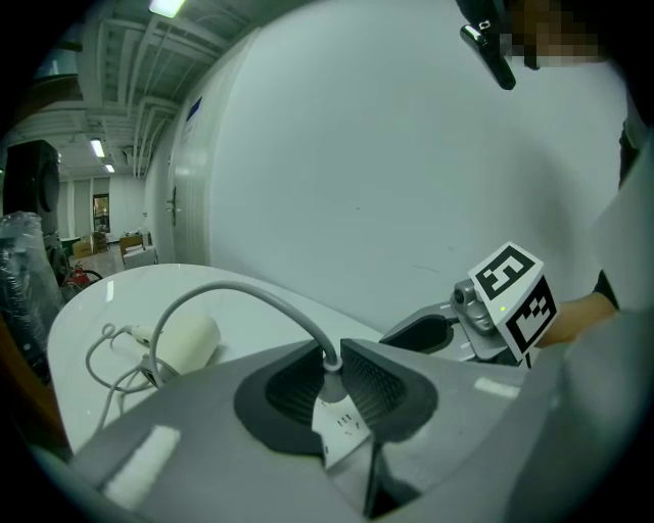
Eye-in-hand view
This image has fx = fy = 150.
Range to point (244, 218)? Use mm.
477 millimeters

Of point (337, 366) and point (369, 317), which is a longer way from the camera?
Point (369, 317)

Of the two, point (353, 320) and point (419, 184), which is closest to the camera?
Point (419, 184)

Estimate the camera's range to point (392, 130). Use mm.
243 millimeters

